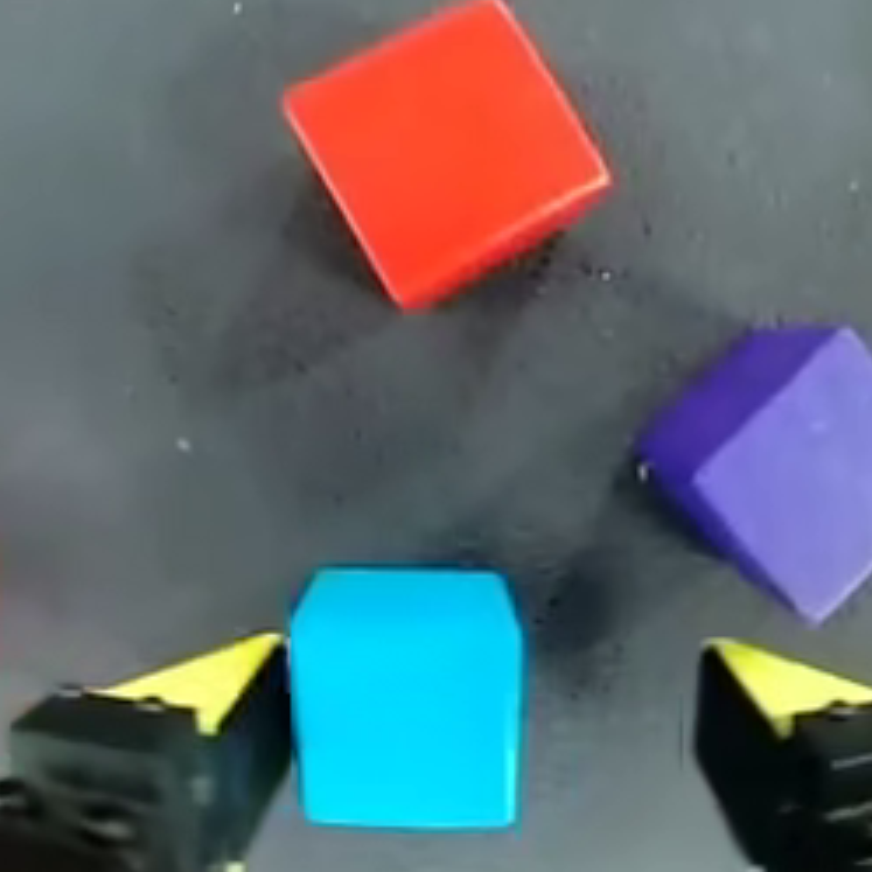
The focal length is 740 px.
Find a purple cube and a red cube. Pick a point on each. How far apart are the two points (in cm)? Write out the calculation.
Purple cube: pixel (796, 460), depth ≈ 8.7 cm
Red cube: pixel (446, 145), depth ≈ 8.4 cm
Difference across the image ≈ 5.8 cm
Depth difference = 8.7 - 8.4 = 0.3 cm
Straight-line distance = √(difference across the image² + depth difference²) = √(5.8² + 0.3²) = 5.8 cm
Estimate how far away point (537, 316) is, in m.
0.115
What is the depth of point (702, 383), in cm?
11.4
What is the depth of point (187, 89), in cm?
11.0
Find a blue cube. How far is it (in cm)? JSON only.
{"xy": [400, 653], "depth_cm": 8.7}
